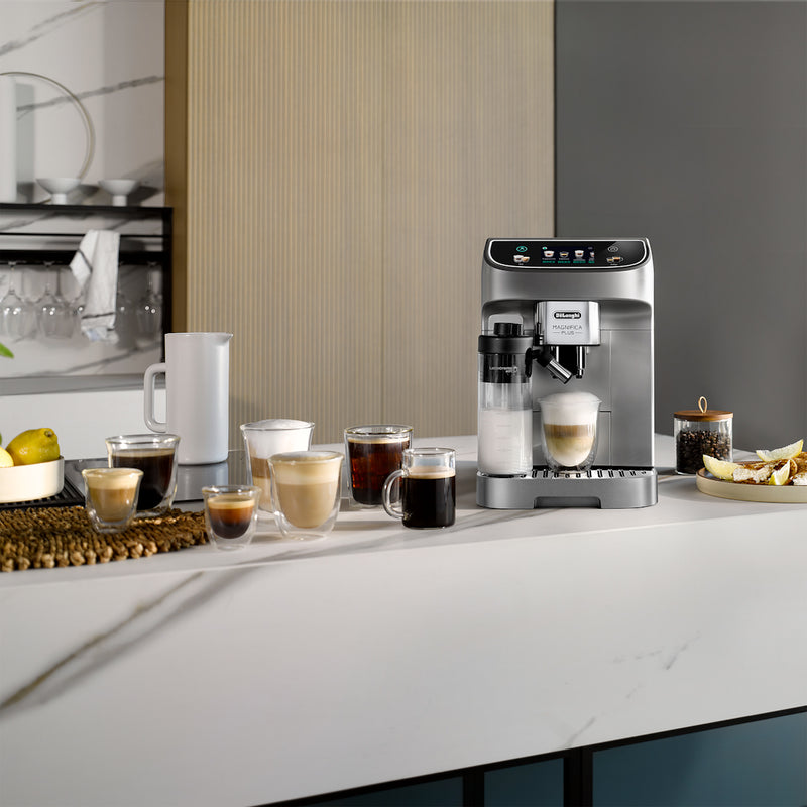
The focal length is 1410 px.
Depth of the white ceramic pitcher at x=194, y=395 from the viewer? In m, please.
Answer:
2.142 metres.
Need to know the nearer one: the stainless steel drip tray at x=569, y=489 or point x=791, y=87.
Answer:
The stainless steel drip tray at x=569, y=489.
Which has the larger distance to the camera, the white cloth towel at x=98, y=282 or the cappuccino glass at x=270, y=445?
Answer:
The white cloth towel.
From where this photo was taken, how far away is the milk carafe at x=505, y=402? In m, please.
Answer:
1.904 metres.
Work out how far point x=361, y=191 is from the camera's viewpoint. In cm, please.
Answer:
363.4 centimetres.
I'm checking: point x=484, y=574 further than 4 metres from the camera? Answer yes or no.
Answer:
No.
